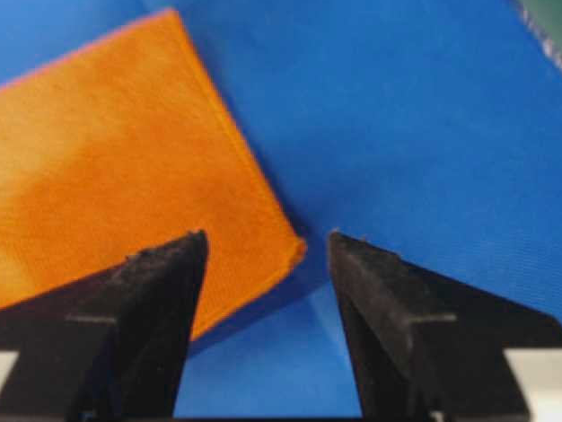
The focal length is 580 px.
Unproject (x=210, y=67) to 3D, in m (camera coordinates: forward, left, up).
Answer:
(0.298, 0.036, 0.073)

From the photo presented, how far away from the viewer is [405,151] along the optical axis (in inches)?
10.84

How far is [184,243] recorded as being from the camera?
5.40 inches

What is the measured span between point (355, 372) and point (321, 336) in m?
0.134

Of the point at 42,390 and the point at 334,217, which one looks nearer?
the point at 42,390

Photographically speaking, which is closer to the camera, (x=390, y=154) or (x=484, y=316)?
(x=484, y=316)

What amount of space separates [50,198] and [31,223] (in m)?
0.014

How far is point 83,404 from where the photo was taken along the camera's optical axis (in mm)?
77

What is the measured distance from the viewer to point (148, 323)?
0.102m

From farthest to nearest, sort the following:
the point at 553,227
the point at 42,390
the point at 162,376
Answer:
the point at 553,227
the point at 162,376
the point at 42,390

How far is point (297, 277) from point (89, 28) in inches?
7.01

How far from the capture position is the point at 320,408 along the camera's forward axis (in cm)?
24.6

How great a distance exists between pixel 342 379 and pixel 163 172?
12.8cm

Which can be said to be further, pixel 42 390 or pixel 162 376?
pixel 162 376

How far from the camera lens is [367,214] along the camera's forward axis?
26.9cm

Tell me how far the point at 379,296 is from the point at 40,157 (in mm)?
231

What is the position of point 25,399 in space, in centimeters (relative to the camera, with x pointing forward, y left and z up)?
(7.7, 3.4, -2.5)

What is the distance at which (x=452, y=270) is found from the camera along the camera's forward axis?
0.259 meters

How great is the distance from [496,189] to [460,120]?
0.037 meters

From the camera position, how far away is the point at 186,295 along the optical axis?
0.425ft

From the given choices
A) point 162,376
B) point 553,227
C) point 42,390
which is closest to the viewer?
point 42,390

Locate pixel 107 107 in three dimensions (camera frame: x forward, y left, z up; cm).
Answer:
(29.4, 8.8, 5.2)

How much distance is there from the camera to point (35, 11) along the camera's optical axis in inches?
12.45
